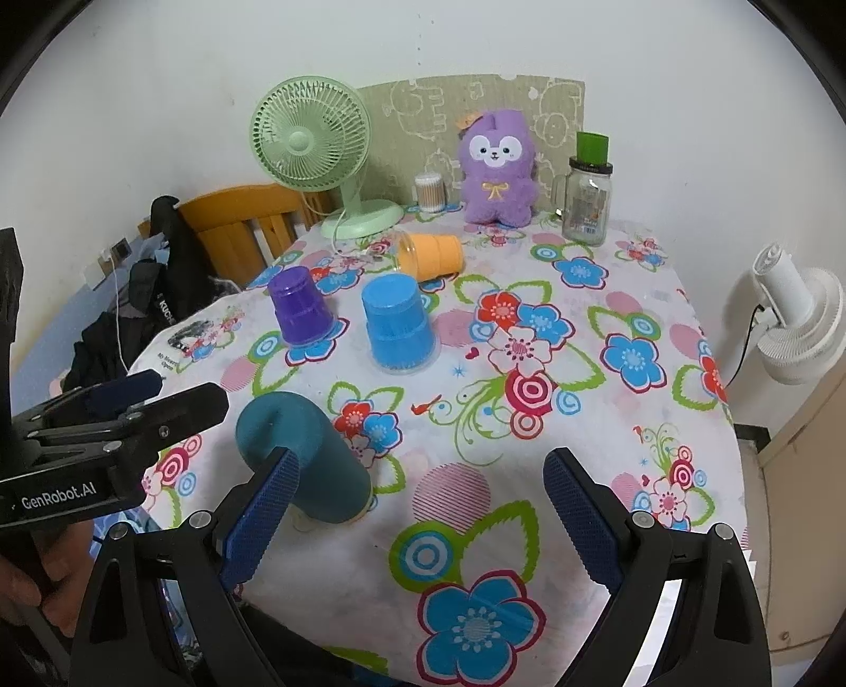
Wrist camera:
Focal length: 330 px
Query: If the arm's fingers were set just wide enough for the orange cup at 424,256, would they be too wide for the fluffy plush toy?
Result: no
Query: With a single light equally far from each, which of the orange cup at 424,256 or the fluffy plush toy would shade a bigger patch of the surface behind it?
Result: the fluffy plush toy
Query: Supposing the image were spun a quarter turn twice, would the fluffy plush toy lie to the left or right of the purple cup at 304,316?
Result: left
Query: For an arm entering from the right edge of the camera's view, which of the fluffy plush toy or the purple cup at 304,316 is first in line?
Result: the fluffy plush toy
